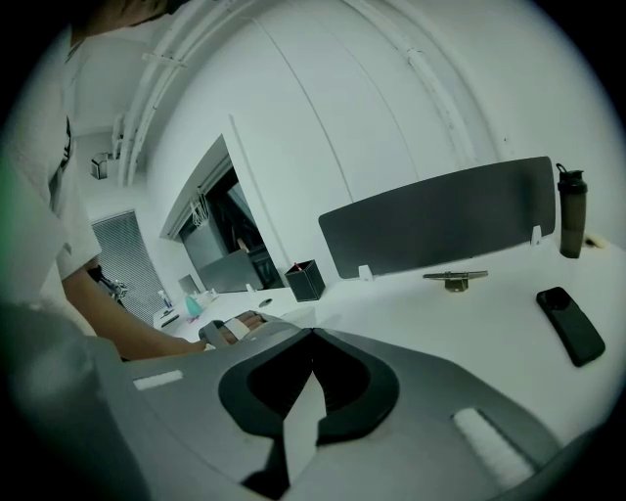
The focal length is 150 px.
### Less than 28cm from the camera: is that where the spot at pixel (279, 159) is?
no

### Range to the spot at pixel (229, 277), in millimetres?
836mm

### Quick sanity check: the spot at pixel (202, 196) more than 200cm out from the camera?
no

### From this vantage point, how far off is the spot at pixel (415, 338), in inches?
8.6in

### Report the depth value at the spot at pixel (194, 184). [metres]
1.055m

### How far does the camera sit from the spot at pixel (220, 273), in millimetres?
870mm

